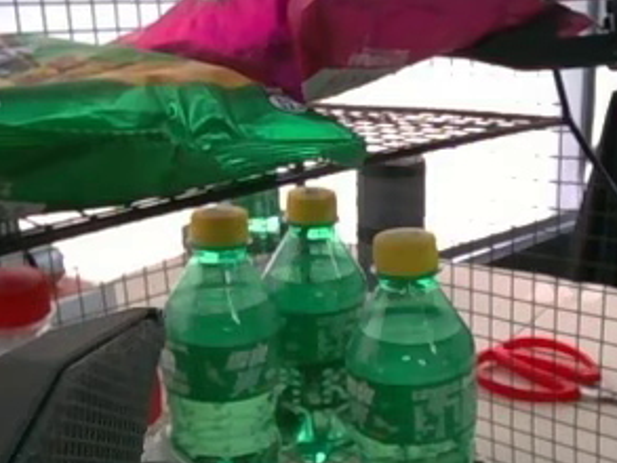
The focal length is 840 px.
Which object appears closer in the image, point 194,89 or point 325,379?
point 194,89

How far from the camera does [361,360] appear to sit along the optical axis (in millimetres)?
372

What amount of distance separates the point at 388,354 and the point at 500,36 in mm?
144

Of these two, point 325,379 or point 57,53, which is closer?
point 57,53

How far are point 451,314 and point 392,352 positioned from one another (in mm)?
34

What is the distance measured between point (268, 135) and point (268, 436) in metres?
0.24

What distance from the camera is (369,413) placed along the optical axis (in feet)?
1.21

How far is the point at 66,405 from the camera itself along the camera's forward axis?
0.250ft

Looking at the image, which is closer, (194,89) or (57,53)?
(194,89)

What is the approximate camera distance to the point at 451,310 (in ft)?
1.24

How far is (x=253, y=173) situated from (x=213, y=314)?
18.9 cm

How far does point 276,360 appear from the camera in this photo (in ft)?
1.39

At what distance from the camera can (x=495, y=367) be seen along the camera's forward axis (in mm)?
599

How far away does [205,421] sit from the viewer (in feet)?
1.35

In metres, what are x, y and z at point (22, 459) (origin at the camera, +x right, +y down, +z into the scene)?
(-0.023, 0.019, 0.068)

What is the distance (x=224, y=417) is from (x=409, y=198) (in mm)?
393

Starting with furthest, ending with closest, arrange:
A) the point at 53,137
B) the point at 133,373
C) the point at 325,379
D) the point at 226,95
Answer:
the point at 325,379, the point at 226,95, the point at 53,137, the point at 133,373

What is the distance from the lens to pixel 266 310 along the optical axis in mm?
417

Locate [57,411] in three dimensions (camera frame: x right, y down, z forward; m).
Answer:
(-0.022, 0.016, 0.075)

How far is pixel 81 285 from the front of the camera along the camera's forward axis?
2.364 feet

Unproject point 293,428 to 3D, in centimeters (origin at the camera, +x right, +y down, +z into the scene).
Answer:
(-0.8, 11.3, 47.3)

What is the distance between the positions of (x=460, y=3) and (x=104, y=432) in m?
0.24

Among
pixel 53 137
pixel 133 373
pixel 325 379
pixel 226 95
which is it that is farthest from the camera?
pixel 325 379
